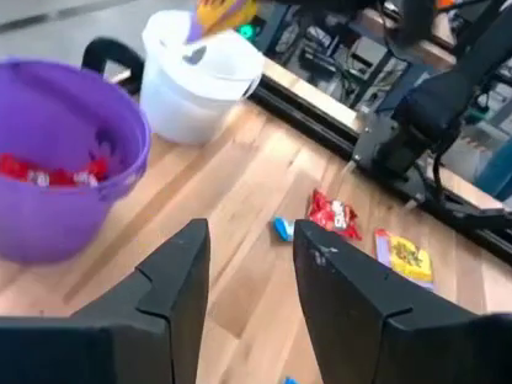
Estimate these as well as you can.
Suppose you tipped the photo onto its side so its top edge faced right. Which of the yellow packet at (x=225, y=9) or the red packet at (x=332, y=214) would sit nearer the right edge? Answer: The yellow packet.
From the viewpoint of someone facing the lens, which side is the yellow packet at (x=225, y=9) on when compared to the red packet at (x=332, y=214), right or left? Answer: Right.
If I slice the image with a vertical cut through the gripper, which piece, left or right, would contain the red packet at (x=332, y=214)? Answer: Right.
Which of the red packet at (x=332, y=214) or the yellow packet at (x=225, y=9) has the larger y coordinate if y increases downward in the image? Answer: The red packet.
